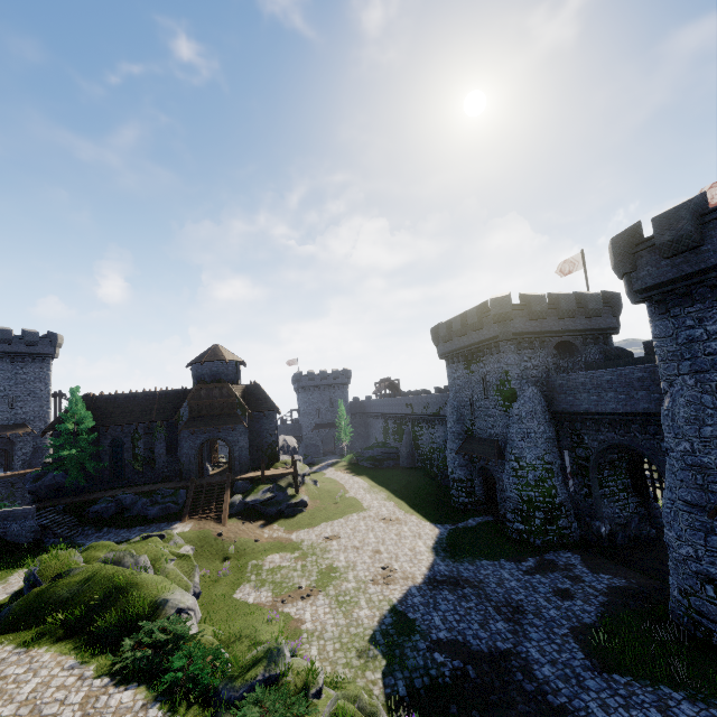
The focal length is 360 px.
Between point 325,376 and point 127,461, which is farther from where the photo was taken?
point 325,376

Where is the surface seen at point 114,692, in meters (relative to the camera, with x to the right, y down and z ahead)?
(-6.97, 9.56, 10.25)

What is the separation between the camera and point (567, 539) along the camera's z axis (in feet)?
76.9

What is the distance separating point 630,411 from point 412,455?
35.3m

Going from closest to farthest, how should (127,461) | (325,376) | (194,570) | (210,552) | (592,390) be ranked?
(194,570), (592,390), (210,552), (127,461), (325,376)

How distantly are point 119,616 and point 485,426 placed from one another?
84.0 feet

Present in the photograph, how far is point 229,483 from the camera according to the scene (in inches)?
1255

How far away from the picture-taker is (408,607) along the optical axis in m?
17.3

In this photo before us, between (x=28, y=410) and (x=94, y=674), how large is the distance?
47594mm

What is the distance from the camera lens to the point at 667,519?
609 inches

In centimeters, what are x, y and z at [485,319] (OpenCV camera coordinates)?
(988, -300, 2784)

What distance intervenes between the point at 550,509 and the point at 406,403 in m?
30.6

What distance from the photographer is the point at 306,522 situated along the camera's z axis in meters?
31.1

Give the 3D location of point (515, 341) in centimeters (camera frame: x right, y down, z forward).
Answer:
(1164, -128, 2650)

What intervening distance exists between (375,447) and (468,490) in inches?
1045

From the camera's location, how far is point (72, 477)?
31719 millimetres

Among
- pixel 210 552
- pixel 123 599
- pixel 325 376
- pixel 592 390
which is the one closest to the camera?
pixel 123 599

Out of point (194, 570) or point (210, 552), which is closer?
point (194, 570)

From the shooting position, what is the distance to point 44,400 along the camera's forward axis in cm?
4625

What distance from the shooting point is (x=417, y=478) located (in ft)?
144

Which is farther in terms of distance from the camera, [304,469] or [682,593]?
[304,469]

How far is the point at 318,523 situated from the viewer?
1203 inches

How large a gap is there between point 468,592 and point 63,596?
1799cm
